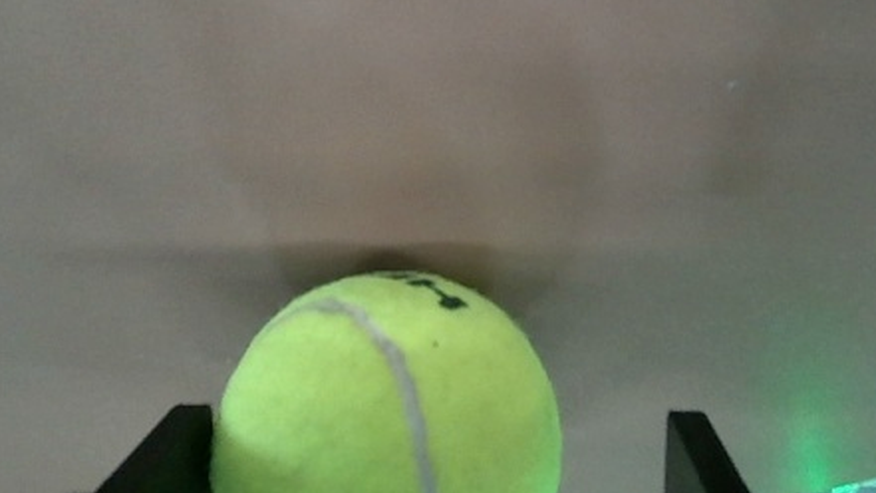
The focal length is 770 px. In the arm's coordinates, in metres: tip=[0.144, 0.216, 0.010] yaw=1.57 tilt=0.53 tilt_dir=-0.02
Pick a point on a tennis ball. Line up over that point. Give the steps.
Tennis ball: pixel (388, 442)
Spot straight below the gripper: (449, 374)
Gap right in the image ≈ -0.007 m
Gap up in the image ≈ 0.032 m (measured in the arm's xy plane; from this camera angle, the point appears below the landing spot)
Image right, in the arm's axes = (cos(yaw), sin(yaw)) = (cos(1.57), sin(1.57)) = (0.001, 1.000)
Image up, in the arm's axes = (-sin(yaw), cos(yaw)) = (-1.000, 0.001)
Move = gap right × image right + gap up × image up = -0.007 × (0.001, 1.000) + 0.032 × (-1.000, 0.001) = (-0.032, -0.007) m
New position = tip + move = (0.144, 0.216) + (-0.032, -0.007) = (0.112, 0.209) m
Length of the move = √((-0.032)² + (-0.007)²) = 0.033 m
Lined up before the move (within 0.02 m)? 0.033 ≥ 0.02, so no
